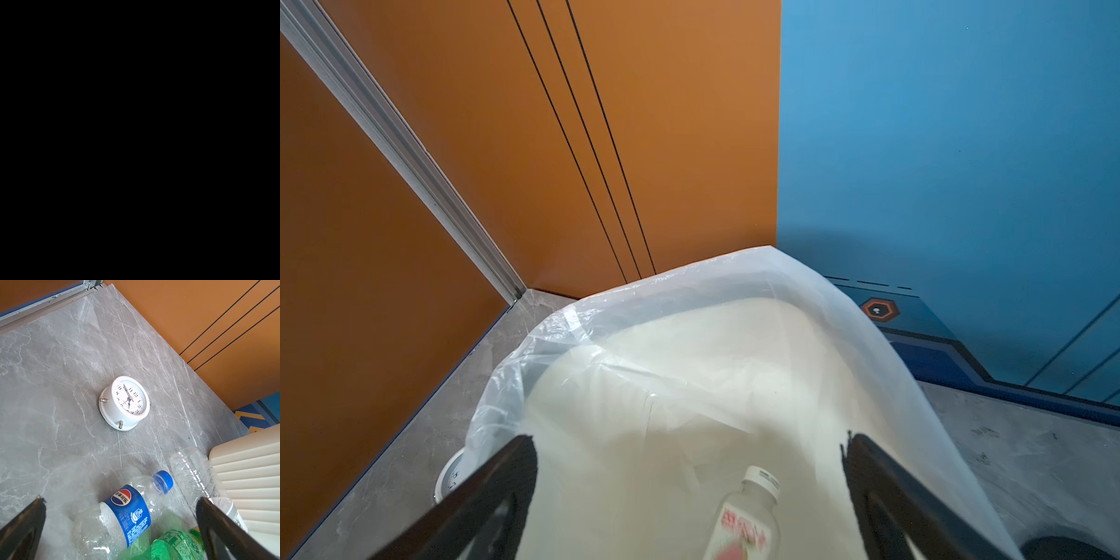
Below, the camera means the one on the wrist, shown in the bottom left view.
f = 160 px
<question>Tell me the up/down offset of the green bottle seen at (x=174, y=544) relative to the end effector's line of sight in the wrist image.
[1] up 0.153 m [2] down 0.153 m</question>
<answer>2</answer>
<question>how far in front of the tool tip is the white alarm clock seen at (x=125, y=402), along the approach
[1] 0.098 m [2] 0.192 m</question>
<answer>2</answer>
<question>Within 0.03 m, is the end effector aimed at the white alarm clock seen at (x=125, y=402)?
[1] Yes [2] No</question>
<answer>1</answer>
